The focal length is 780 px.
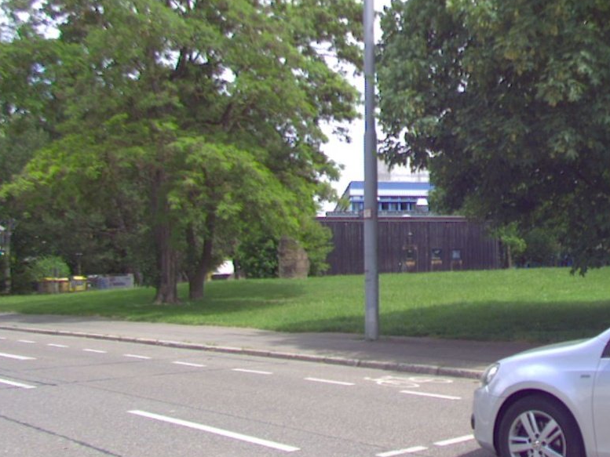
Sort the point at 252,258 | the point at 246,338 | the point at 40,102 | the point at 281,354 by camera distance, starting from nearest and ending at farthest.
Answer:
1. the point at 281,354
2. the point at 246,338
3. the point at 40,102
4. the point at 252,258

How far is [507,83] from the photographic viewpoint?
12.2 meters

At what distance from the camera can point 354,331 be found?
60.3 ft

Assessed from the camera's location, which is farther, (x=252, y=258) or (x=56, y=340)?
(x=252, y=258)

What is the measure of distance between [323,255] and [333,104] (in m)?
19.0

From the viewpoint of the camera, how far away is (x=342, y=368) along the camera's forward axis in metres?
12.4

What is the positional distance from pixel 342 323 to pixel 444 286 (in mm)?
15171

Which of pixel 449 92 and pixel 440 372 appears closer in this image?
pixel 440 372

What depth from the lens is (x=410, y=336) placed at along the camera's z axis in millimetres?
16414

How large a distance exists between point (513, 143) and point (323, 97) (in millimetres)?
21460

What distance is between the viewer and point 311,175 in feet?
115

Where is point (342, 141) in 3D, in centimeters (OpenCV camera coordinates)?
(163, -348, 3254)

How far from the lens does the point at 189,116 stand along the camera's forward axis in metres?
34.6

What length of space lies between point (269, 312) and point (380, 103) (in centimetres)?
1200

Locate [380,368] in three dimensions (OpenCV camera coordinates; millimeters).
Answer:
(1201, 2154, 12403)

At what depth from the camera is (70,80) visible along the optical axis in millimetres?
29342

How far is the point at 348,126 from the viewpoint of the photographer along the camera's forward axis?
107ft

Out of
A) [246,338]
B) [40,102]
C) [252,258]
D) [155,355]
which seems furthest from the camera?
[252,258]

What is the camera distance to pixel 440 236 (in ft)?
187

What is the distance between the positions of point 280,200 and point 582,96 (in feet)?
56.0

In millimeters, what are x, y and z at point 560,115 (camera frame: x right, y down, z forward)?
(3714, -1624, 11066)

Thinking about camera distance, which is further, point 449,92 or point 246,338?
point 246,338

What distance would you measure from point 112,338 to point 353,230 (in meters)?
37.2
